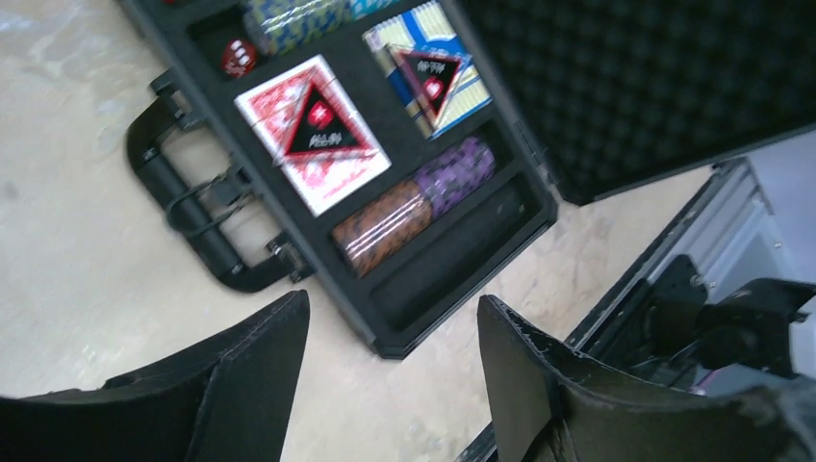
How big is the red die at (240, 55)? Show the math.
Physical span ≈ 2.4 cm
Edges: (230, 74), (248, 43)
Apparent span = sqrt((248 - 230)^2 + (74 - 43)^2) = 36 px
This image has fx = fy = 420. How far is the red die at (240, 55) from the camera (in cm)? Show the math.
Depth = focal length * physical span / apparent span = 420 * 2.4 / 36 = 28.0 cm
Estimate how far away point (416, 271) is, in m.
0.338
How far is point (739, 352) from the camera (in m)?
0.361
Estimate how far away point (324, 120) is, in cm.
27.7
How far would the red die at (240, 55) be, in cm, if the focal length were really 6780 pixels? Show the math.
Depth = focal length * physical span / apparent span = 6780 * 2.4 / 36 = 452.0 cm
